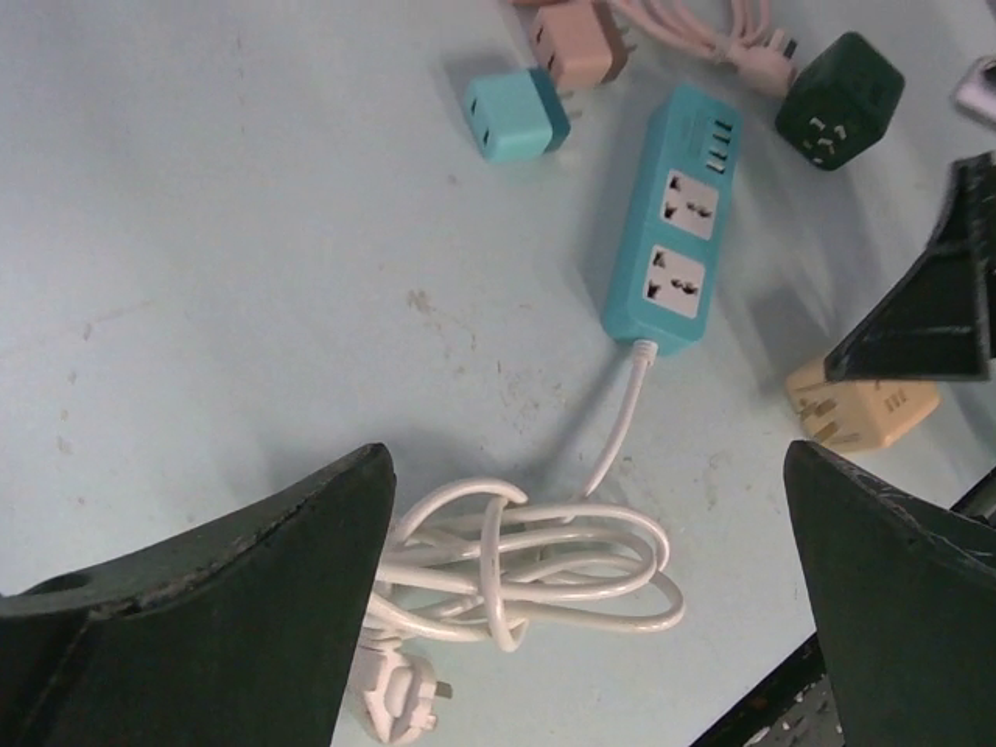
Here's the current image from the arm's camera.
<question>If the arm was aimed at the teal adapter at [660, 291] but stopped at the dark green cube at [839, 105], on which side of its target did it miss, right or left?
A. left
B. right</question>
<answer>B</answer>
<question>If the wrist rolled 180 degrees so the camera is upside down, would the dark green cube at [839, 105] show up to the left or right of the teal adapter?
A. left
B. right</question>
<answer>A</answer>
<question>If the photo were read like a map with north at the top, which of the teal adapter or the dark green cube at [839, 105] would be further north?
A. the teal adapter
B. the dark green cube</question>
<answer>B</answer>
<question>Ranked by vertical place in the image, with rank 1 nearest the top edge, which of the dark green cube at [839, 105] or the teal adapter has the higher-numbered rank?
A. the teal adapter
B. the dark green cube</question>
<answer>A</answer>
